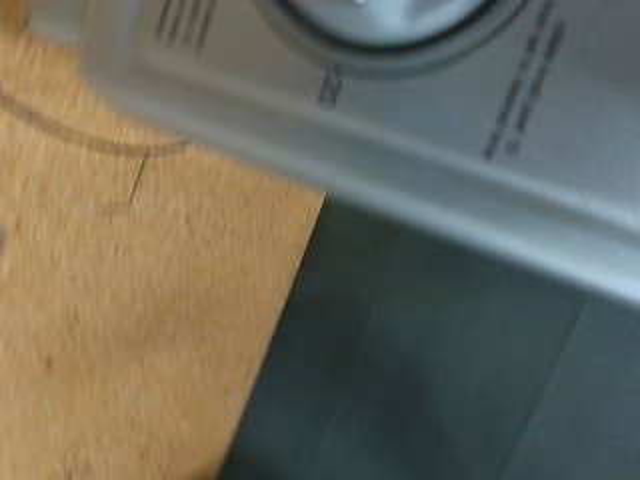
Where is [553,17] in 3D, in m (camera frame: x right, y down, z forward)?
(0.028, -0.028, 0.079)

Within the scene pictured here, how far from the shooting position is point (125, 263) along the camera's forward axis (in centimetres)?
26.0

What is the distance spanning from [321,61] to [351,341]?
38.7 centimetres

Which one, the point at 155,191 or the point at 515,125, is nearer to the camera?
the point at 515,125

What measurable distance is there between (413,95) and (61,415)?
24.0 centimetres

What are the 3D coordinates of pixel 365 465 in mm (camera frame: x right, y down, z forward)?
(27, 171, 462)

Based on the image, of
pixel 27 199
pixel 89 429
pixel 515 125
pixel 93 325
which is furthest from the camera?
pixel 89 429

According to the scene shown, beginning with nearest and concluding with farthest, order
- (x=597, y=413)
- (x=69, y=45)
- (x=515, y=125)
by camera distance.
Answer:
(x=515, y=125) → (x=69, y=45) → (x=597, y=413)

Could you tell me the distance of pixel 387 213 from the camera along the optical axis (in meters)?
0.088

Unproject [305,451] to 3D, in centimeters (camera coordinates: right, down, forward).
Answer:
(-1.9, 16.6, 47.7)

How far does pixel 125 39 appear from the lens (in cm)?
9.3

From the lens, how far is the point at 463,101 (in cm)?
8.2

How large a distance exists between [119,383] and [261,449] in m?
0.219

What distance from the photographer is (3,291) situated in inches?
8.02

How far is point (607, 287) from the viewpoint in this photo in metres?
0.081

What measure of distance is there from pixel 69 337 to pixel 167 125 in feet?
0.591

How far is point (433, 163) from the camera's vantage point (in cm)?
8.3

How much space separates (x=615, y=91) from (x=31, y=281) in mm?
198

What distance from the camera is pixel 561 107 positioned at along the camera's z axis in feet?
0.260

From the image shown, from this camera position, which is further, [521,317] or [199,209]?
[521,317]

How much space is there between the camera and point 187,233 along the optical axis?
0.972ft

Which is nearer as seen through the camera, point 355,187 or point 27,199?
point 355,187

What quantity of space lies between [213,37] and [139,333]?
230 millimetres
